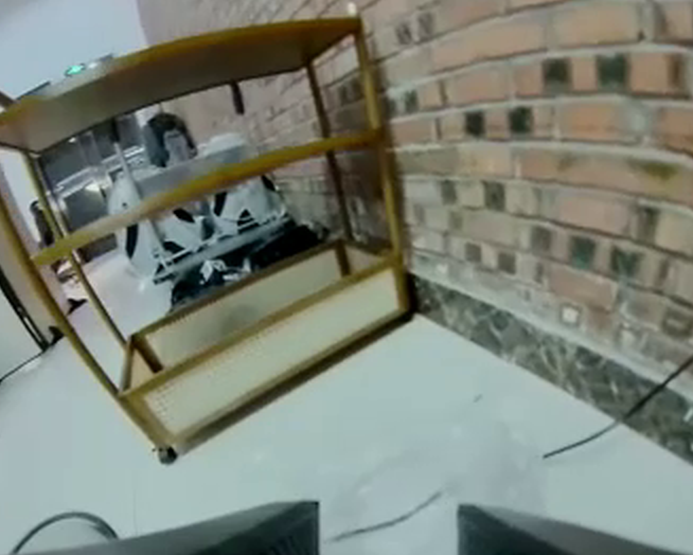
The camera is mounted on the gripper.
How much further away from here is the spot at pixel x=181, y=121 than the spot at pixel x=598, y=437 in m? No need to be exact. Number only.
3.13

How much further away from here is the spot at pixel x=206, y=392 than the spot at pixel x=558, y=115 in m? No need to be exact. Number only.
0.20

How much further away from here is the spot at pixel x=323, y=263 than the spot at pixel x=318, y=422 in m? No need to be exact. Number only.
0.39

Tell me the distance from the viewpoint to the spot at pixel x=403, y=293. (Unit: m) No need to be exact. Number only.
0.76

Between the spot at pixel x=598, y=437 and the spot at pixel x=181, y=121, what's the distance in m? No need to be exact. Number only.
4.40

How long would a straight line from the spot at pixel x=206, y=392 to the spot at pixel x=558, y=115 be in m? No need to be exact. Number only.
0.73

